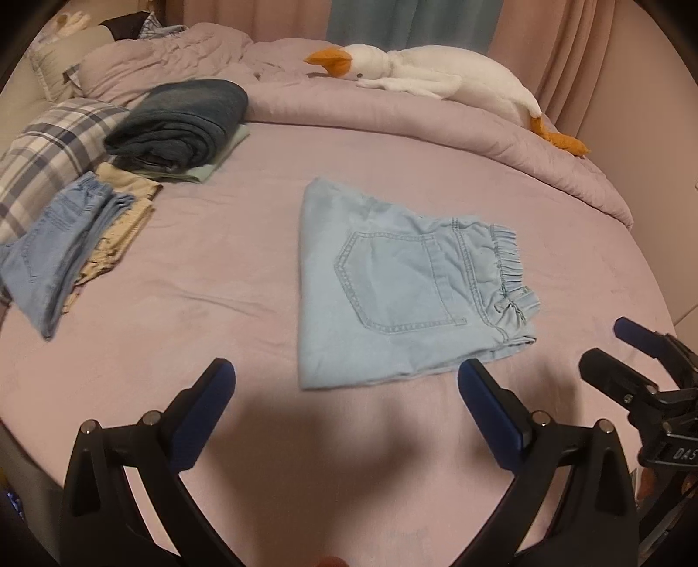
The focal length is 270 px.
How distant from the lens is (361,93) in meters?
0.446

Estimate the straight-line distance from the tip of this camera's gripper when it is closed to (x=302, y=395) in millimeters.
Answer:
86

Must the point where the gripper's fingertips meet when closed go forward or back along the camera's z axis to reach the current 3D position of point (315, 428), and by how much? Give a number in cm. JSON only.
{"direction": "forward", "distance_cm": 4.6}

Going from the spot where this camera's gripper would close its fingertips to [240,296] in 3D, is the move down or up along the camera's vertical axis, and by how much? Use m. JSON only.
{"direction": "up", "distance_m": 0.024}

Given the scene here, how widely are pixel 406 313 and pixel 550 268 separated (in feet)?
0.883

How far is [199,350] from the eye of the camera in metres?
0.197

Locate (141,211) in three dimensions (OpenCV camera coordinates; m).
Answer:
(-0.271, -0.096, 0.260)

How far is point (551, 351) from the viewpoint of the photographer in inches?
9.06

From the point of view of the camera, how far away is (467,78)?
49.1cm

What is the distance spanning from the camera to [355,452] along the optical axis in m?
0.169

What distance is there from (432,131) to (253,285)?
0.460 m

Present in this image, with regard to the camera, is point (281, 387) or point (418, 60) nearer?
point (281, 387)

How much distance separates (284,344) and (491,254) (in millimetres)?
217

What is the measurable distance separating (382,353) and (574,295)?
32.1cm

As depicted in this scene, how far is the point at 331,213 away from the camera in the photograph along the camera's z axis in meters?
0.251

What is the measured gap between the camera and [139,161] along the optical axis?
27.7 centimetres

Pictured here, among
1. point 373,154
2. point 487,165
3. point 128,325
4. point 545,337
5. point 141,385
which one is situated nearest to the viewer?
point 141,385

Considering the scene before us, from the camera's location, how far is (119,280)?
21.7cm

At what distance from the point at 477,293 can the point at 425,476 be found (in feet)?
0.566

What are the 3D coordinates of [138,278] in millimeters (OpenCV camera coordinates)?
(-229, -8, 223)

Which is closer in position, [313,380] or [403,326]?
[313,380]

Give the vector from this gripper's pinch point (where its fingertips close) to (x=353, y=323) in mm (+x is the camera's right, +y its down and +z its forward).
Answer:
(2, -4, 82)

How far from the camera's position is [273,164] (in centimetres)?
36.6

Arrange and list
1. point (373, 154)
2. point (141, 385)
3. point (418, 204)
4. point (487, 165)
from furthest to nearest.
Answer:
point (487, 165) > point (373, 154) > point (418, 204) > point (141, 385)

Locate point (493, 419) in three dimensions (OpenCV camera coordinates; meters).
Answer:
(0.049, 0.046, 0.075)

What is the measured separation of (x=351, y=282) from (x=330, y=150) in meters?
0.290
